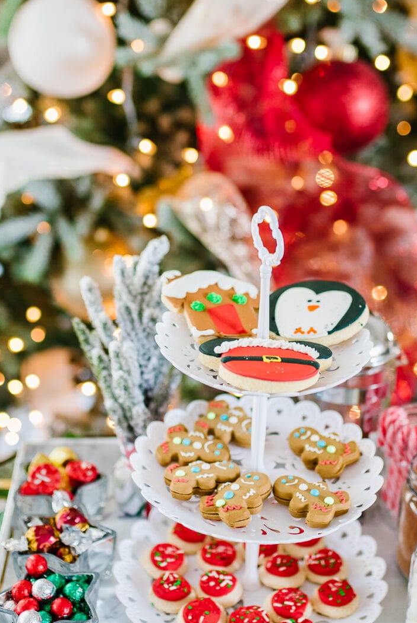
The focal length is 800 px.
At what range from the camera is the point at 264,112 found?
5.69ft

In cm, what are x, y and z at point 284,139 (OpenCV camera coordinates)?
(16, -37, 174)

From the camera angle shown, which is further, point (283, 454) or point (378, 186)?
point (378, 186)

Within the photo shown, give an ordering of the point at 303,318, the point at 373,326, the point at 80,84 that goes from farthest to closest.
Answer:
the point at 80,84 → the point at 373,326 → the point at 303,318

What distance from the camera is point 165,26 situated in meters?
1.71

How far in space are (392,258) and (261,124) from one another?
41 cm

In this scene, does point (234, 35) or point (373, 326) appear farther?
point (234, 35)

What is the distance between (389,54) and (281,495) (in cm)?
137

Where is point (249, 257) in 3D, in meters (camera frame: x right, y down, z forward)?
(0.09, -0.12, 1.71)

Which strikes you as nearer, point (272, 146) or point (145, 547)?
point (145, 547)

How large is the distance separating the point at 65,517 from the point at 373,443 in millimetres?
406

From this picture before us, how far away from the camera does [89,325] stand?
202cm

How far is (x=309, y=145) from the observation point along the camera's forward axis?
1.74 metres

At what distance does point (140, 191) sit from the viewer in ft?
6.40

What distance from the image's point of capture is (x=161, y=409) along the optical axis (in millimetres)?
1164

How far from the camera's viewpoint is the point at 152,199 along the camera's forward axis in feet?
6.21

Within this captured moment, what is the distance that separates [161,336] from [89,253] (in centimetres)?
101

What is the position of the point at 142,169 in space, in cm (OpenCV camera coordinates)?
(-16, -35, 197)

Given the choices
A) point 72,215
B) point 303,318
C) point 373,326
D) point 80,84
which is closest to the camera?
point 303,318

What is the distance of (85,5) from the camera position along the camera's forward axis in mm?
1560

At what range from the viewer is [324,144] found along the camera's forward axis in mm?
1743

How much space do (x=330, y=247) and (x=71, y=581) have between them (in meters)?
1.04

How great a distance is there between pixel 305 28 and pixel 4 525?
139 centimetres
